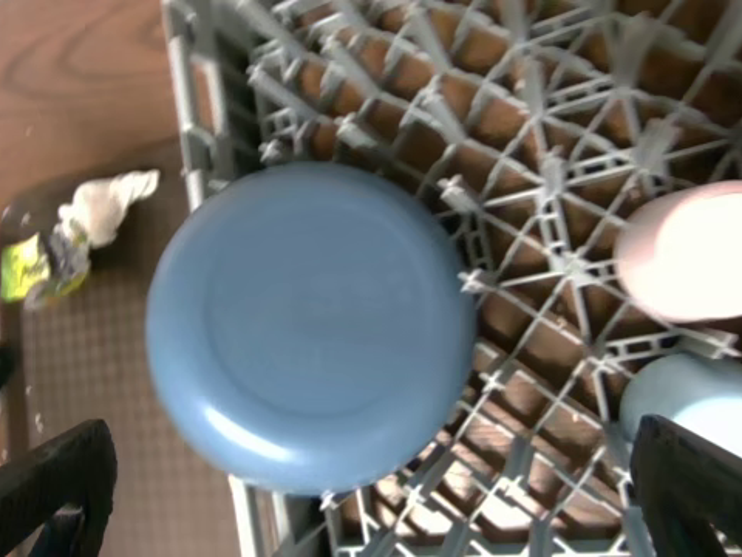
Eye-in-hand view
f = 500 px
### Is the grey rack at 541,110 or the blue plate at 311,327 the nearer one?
Going with the blue plate.

